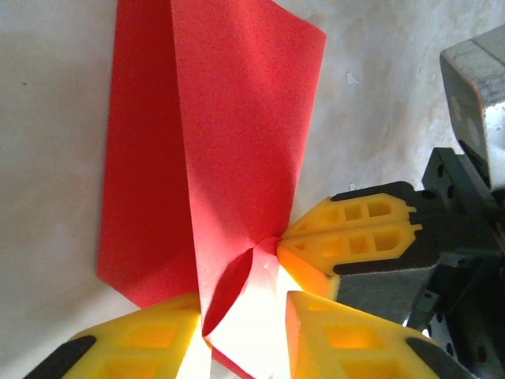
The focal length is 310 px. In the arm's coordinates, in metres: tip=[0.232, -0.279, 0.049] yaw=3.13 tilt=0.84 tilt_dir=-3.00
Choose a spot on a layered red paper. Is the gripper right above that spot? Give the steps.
Layered red paper: pixel (213, 88)
Going straight down, the gripper lands at: (199, 274)
Gap right in the image: about 0.015 m
Gap up in the image: about 0.061 m
Image right, in the arm's axes = (cos(yaw), sin(yaw)) = (cos(3.13), sin(3.13)) = (-1.000, 0.012)
Image up, in the arm's axes = (-sin(yaw), cos(yaw)) = (-0.012, -1.000)
Move = gap right * image right + gap up * image up = 0.015 * (-1.000, 0.012) + 0.061 * (-0.012, -1.000) = (-0.016, -0.061) m
Goal = tip + move = (0.232, -0.279) + (-0.016, -0.061) = (0.216, -0.340) m
Length of the move = sqrt((-0.016)^2 + (-0.061)^2) = 0.063 m
Lined up (within 0.02 m)? 0.063 >= 0.02, so no
